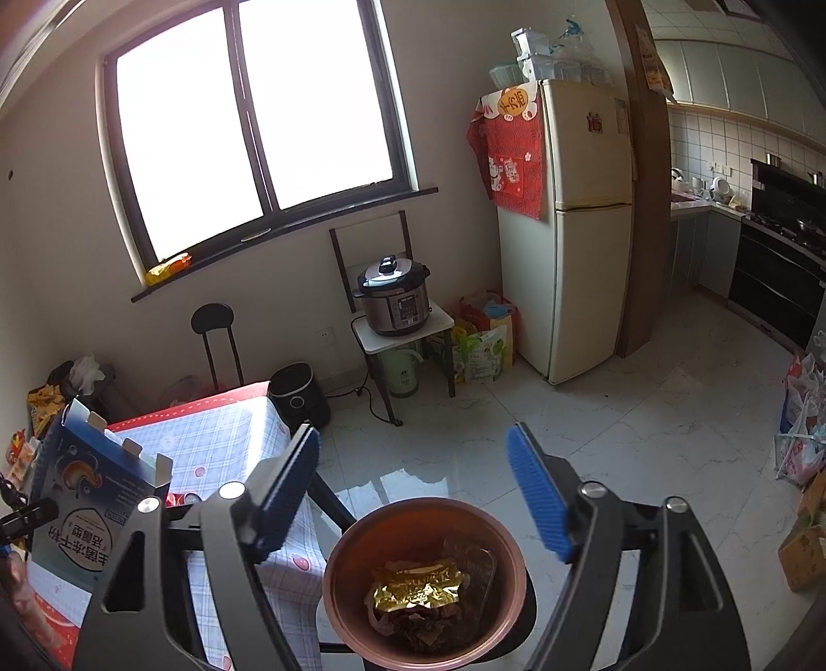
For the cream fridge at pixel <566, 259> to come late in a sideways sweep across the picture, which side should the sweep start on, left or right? left
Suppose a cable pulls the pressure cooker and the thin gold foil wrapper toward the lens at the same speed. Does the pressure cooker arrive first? no
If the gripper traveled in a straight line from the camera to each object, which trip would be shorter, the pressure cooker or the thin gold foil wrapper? the thin gold foil wrapper
